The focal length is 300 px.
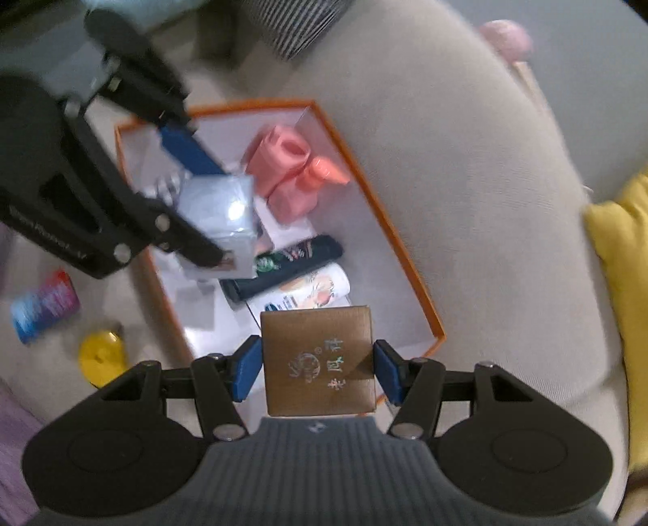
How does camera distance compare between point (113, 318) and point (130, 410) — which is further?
point (113, 318)

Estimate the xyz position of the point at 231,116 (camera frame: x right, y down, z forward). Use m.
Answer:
(-0.079, -0.138, 0.232)

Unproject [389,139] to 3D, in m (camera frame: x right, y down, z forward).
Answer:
(0.063, -0.126, 0.260)

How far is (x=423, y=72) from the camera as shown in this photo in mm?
228

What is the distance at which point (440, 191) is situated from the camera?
245mm

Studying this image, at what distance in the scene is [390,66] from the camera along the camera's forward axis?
0.795 ft

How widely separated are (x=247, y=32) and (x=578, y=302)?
525 millimetres

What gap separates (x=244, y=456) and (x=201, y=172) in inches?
6.41

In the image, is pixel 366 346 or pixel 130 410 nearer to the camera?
pixel 130 410

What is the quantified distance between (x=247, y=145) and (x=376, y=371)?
0.260m

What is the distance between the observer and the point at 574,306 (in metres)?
0.195

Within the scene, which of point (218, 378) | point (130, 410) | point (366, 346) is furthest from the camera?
point (366, 346)

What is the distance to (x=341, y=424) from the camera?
6.0 centimetres

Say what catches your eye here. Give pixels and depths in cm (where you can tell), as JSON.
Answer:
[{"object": "clear cube", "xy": [220, 224]}, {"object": "blue-and-red pack", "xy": [45, 305]}, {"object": "storage box", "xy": [405, 274], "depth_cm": 25.0}]

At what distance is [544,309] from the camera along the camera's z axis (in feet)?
0.689

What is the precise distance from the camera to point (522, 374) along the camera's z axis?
0.740 ft

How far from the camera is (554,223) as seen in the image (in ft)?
0.649

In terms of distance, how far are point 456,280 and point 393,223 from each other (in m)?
0.078
